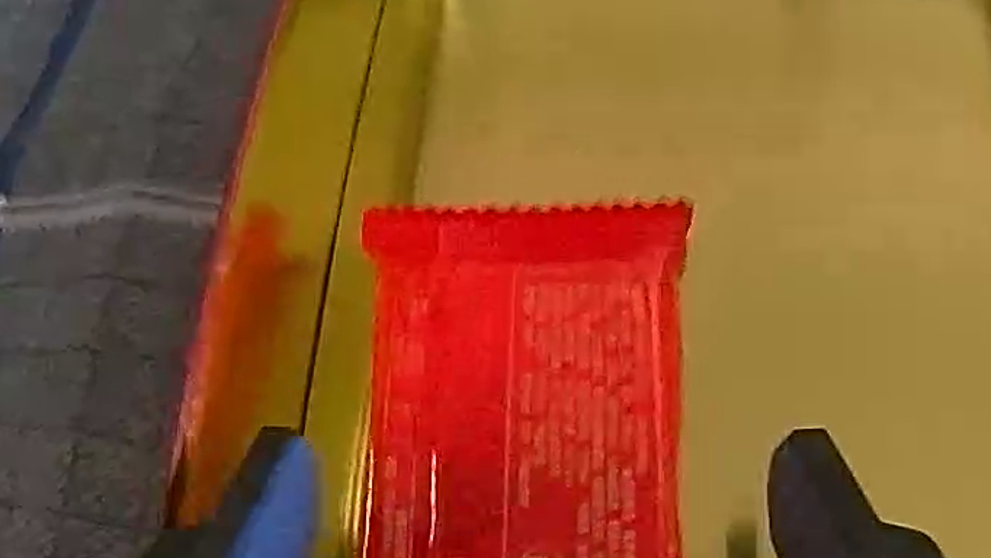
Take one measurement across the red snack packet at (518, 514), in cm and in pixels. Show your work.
True span ≈ 5.1 cm
Edge pixels: (359, 518), (679, 511)
Apparent span = √((679 − 359)² + (518 − 511)²) = 320 px
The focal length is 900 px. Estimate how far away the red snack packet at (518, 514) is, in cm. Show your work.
Depth = focal length × true span / apparent span = 900 × 5.1 / 320 = 14.3 cm
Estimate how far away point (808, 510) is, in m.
0.097
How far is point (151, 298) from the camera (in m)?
0.177
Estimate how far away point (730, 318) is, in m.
0.165
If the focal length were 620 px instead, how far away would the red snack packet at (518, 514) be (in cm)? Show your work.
Depth = focal length × true span / apparent span = 620 × 5.1 / 320 = 9.9 cm
